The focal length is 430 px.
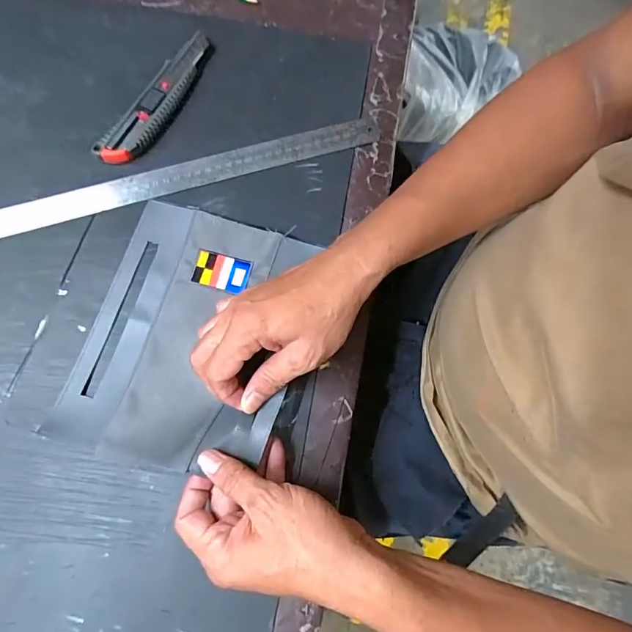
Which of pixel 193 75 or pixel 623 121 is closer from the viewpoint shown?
pixel 623 121

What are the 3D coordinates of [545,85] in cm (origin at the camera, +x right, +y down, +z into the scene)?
(17.1, -17.1, 32.0)

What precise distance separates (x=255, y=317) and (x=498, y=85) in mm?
1218

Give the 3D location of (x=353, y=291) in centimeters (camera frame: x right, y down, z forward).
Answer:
(2.6, -1.7, 29.8)

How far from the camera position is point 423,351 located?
0.43 meters

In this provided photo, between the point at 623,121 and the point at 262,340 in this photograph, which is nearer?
the point at 262,340

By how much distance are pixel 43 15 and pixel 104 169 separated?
211 mm

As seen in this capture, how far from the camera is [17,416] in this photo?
34.1cm

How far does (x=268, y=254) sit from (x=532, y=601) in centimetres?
32.3

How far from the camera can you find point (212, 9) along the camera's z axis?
463mm

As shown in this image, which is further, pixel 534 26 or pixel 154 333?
pixel 534 26

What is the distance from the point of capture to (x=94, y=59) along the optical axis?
44.8cm

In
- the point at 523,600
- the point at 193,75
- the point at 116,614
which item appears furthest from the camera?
the point at 193,75

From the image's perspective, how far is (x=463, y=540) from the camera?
0.41m

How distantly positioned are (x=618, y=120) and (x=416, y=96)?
88.4cm

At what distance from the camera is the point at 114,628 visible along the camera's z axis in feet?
1.02

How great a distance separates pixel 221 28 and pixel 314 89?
0.12 m

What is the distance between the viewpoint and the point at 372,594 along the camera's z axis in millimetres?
249

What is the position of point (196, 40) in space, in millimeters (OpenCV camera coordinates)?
(-121, -279, 436)

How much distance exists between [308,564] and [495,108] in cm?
34.7

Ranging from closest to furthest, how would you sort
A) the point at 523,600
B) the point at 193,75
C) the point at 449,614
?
the point at 449,614
the point at 523,600
the point at 193,75

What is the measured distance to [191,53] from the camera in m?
0.43

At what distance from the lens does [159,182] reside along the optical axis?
40.6 cm
